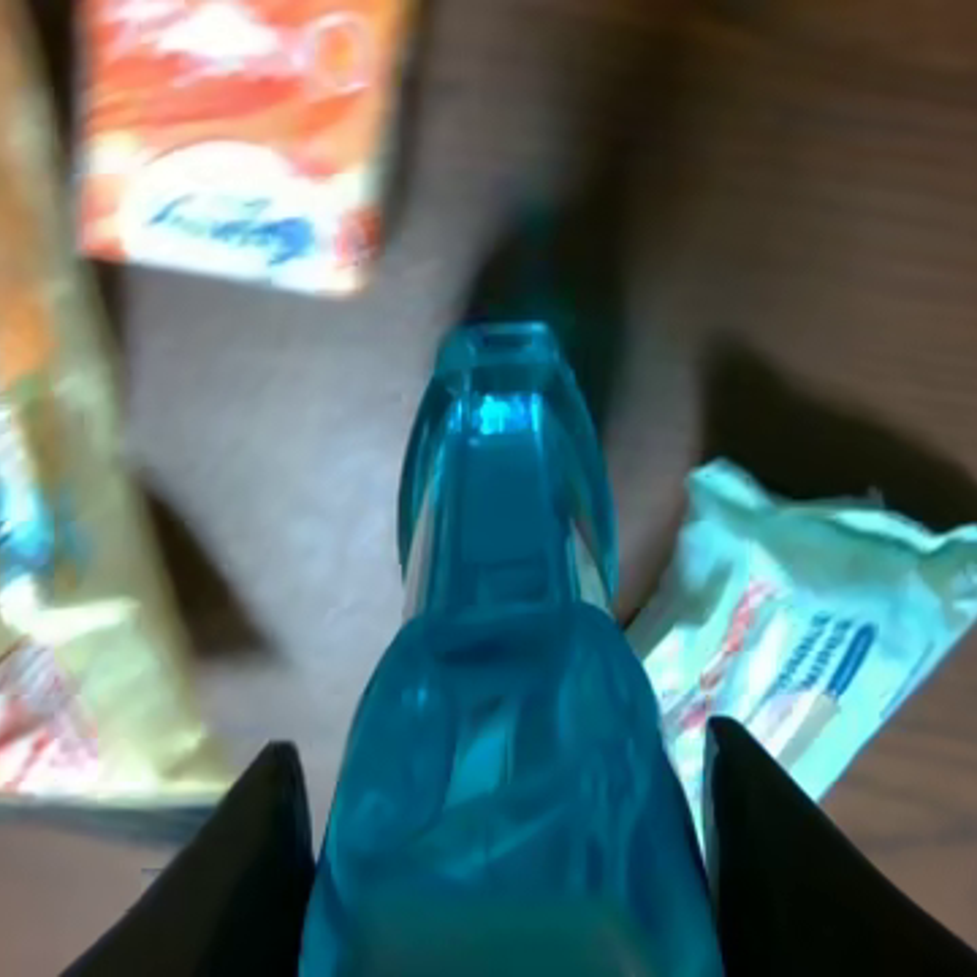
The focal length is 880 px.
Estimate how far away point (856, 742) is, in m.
0.203
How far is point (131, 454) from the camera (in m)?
0.208
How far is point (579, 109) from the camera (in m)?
0.170
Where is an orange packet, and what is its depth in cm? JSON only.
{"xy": [240, 137], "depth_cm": 14.7}
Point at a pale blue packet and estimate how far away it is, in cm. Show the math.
Position in the image: (815, 639)
Edge pixels: (635, 622), (915, 688)
Size in pixels = √((915 − 635)² + (688 − 622)²) = 288 px
True size ≈ 6.3 cm
Depth = focal length × true size ÷ size in pixels = 880 × 6.3 ÷ 288 = 19.2 cm
